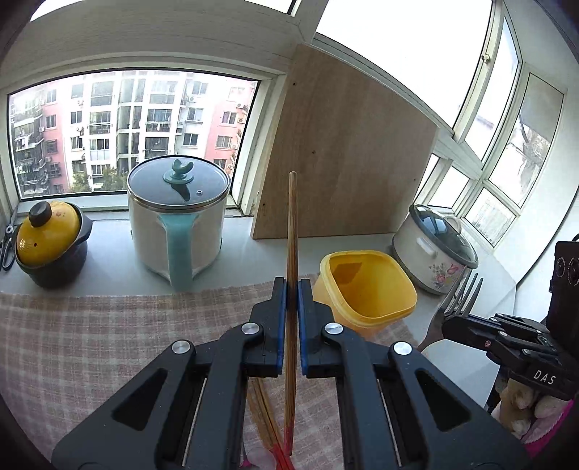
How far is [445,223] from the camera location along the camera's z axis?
519mm

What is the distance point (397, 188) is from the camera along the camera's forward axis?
61.4 centimetres

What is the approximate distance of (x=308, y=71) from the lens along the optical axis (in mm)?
327

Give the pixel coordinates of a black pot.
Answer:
[49, 246]

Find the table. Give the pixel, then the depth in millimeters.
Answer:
[109, 260], 300 millimeters

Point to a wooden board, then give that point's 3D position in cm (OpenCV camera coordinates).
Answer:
(344, 163), at (12.1, -14.6, 47.5)

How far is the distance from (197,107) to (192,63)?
0.112 m

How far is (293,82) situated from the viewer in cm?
33.1

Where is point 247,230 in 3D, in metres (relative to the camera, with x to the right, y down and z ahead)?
(-0.096, 0.004, 0.500)

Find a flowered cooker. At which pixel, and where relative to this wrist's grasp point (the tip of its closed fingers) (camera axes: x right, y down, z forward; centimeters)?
(432, 250), offset (34.2, 1.7, 32.4)

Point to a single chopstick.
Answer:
[291,231]

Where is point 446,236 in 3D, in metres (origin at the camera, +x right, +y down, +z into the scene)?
(0.407, 0.022, 0.478)

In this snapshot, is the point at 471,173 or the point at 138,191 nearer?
the point at 138,191

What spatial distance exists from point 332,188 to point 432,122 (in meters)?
0.427

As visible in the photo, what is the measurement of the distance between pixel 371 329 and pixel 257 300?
193 mm

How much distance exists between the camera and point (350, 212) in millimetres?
570

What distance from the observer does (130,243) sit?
349 millimetres

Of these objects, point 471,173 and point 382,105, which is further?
point 471,173

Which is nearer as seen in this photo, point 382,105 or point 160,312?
point 160,312

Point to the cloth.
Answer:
[91, 354]

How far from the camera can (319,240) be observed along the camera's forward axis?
0.553 meters

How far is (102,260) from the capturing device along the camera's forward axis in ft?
0.961

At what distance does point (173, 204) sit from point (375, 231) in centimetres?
59.6
